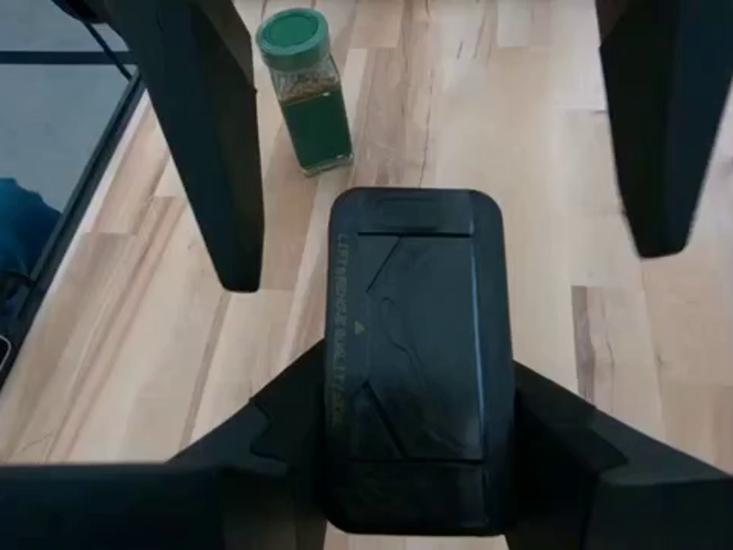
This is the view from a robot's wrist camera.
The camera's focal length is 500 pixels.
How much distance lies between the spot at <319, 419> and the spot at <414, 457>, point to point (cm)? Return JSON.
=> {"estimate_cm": 1.6}
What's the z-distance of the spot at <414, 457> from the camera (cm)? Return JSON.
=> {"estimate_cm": 7.5}
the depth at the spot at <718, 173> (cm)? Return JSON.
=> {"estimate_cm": 34.8}
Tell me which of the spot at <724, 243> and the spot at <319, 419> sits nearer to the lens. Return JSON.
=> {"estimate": "spot at <319, 419>"}
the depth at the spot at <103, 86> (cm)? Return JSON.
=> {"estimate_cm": 168.0}
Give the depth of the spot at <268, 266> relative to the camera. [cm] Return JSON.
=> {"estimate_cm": 34.8}
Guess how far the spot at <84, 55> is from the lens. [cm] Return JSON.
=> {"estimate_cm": 178.3}
